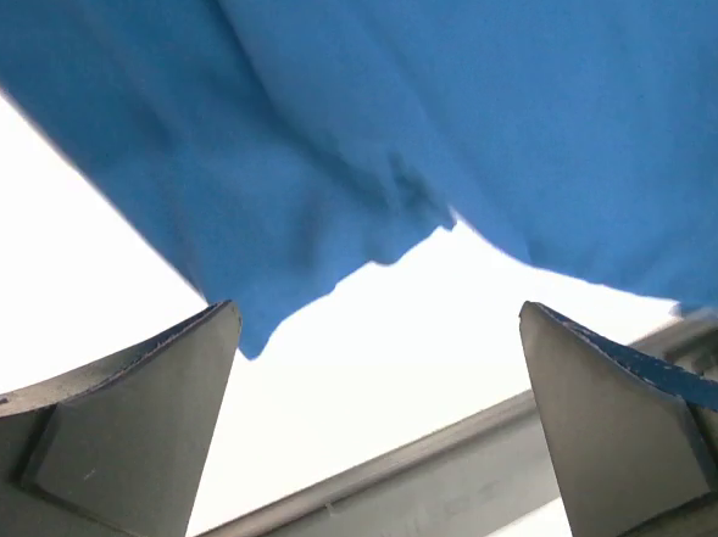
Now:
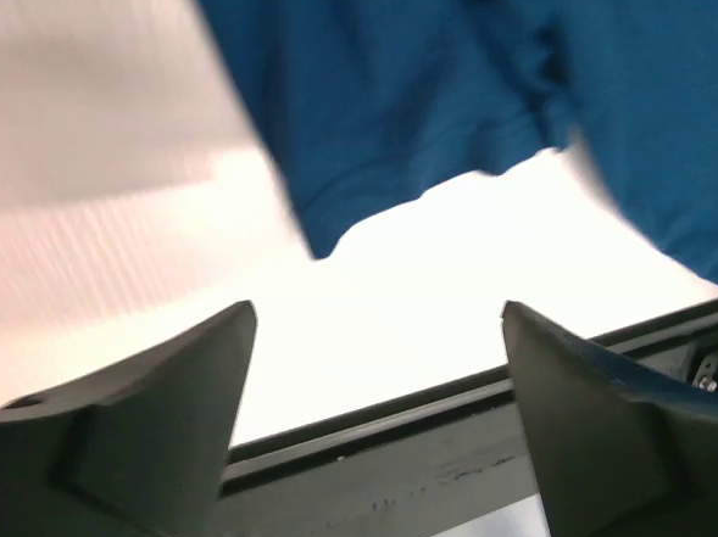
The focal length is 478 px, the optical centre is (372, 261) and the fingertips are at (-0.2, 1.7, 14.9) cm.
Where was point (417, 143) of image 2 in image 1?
[315, 255]
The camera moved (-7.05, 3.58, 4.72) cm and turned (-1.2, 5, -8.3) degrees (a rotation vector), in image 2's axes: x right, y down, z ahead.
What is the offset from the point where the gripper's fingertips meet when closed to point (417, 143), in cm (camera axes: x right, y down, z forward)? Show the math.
Match in image 1: (315, 255)
Lens distortion: small
Corrected for the turn = (315, 255) rotated by (1.2, -5, 8.3) degrees = (274, 234)
Disparity in x = 274 - 417 = -143 px
Pixels from centre = 274 - 372 = -98 px
Depth = (focal length * move right - pixels from centre * move ahead) / disparity = (478 * (-7.05) - (-98) * 4.72) / (-143) = (-3369.9 - (-462.56)) / (-143) = -2907.34 / (-143) = 20.3 cm
Right of the camera = (x - centre x) * depth / focal length = (417 - 372) * 20.3 / 478 = 1.9 cm
Down from the camera = (y - centre y) * depth / focal length = (143 - 261) * 20.3 / 478 = -5.0 cm
From the fingertips = (right, down, depth) - fingertips = (1.9, -5.0, 20.3) - (-0.2, 1.7, 14.9) = (2.1, -6.7, 5.4) cm
Is that point where the fingertips would close? no
